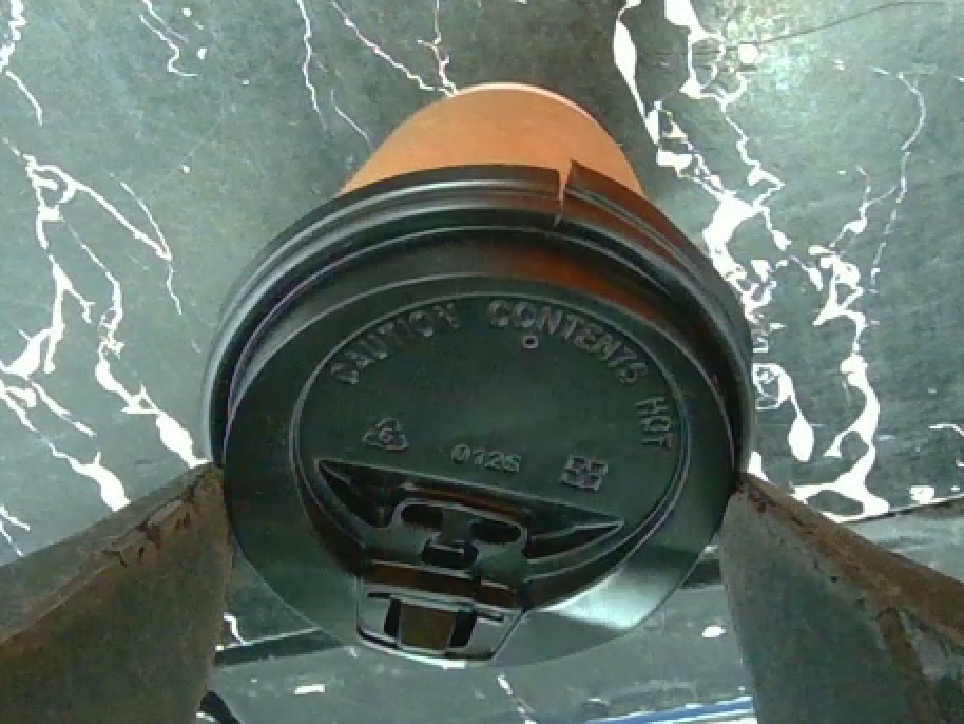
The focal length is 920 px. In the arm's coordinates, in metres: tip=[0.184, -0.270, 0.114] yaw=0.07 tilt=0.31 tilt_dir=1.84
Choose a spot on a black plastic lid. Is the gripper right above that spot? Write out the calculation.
Black plastic lid: at (477, 385)
Going straight down, the gripper lands at: (475, 490)
Offset right in the image ≈ 0.002 m
Offset up in the image ≈ 0.026 m
Image right, in the arm's axes = (cos(yaw), sin(yaw)) = (cos(0.07), sin(0.07)) = (0.998, 0.070)
Image up, in the arm's axes = (-sin(yaw), cos(yaw)) = (-0.070, 0.998)
Move = offset right * image right + offset up * image up = 0.002 * (0.998, 0.070) + 0.026 * (-0.070, 0.998) = (0.000, 0.026) m
New position = tip + move = (0.184, -0.270) + (0.000, 0.026) = (0.184, -0.244) m
Distance to move = sqrt(0.000^2 + 0.026^2) = 0.026 m
Lined up (within 0.02 m)? 0.026 >= 0.02, so no
